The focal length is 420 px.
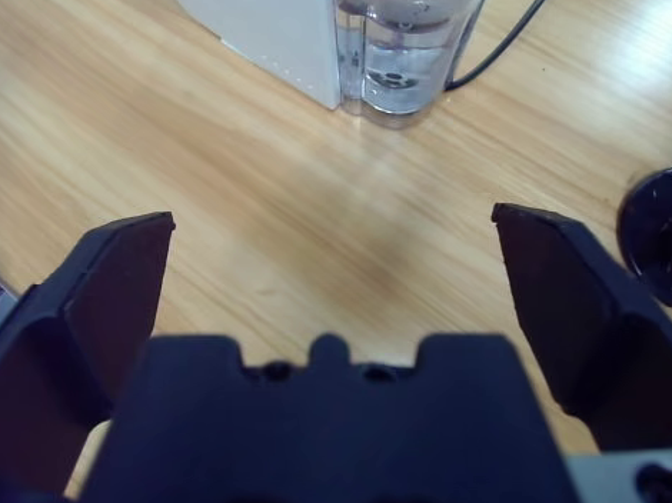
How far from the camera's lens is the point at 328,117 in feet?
1.164

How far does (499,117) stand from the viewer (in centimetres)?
34.8

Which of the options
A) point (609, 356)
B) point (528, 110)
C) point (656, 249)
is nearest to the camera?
point (609, 356)

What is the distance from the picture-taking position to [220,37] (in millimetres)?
375

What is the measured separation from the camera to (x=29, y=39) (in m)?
0.385

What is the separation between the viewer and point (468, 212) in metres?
0.334

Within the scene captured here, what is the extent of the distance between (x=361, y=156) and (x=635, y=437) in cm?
29.5

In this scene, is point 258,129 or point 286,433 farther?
point 258,129

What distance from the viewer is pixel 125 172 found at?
13.89 inches

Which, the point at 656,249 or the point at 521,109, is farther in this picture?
the point at 521,109

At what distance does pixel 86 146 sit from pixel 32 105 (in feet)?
0.234

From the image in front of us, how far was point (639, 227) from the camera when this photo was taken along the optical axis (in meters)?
0.315

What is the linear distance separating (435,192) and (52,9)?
401 mm

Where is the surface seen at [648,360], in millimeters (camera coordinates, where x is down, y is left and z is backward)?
(18, -53, -73)

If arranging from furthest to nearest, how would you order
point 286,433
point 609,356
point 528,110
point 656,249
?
point 528,110 → point 656,249 → point 609,356 → point 286,433

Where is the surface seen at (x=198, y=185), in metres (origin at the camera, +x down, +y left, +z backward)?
(-0.055, 0.114, -0.348)

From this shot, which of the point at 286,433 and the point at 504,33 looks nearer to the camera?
the point at 286,433

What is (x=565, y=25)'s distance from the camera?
36.0 cm

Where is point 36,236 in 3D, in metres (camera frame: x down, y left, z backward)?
(-0.012, 0.247, -0.344)

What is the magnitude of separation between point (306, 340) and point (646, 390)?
0.857ft

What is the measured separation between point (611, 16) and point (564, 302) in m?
0.392

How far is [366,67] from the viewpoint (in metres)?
0.284

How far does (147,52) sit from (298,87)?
5.79 inches
